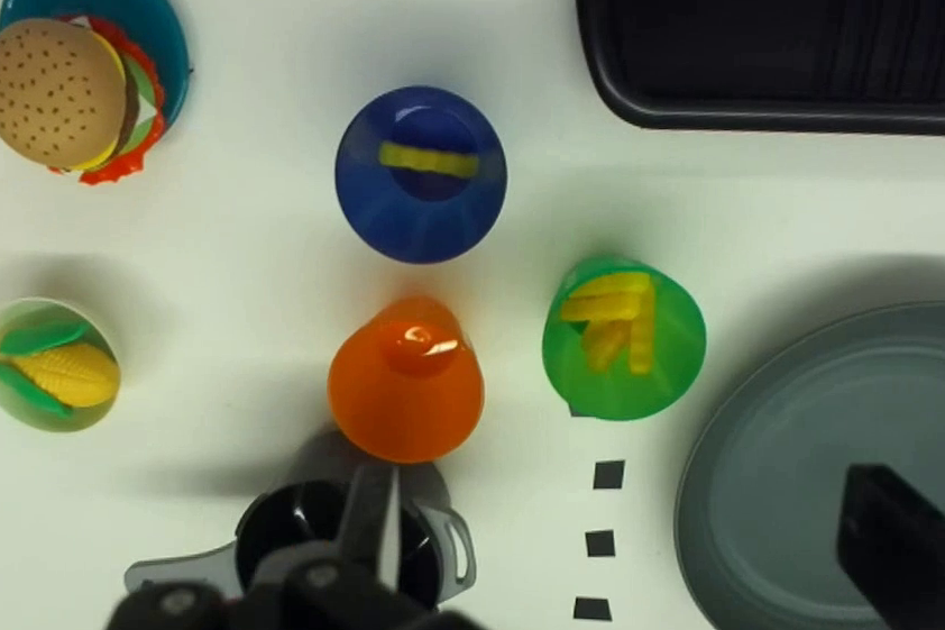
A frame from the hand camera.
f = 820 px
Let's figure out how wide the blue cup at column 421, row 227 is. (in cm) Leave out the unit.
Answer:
8
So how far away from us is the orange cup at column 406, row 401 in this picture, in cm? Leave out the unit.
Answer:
46
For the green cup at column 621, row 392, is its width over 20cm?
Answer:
No
